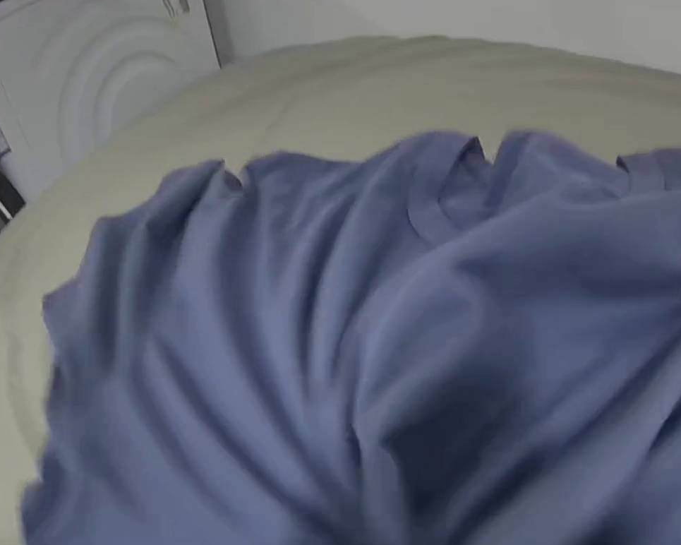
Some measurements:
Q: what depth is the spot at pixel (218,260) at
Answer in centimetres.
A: ~19.7 centimetres.
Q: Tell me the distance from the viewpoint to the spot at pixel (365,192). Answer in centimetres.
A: ~23.2 centimetres.
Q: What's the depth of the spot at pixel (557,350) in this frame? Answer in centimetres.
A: ~14.0 centimetres.
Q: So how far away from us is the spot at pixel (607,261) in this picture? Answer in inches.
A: ~5.6 inches.
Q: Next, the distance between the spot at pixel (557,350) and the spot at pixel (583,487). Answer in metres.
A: ~0.059 metres.
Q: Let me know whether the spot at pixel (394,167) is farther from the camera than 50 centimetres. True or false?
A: False.
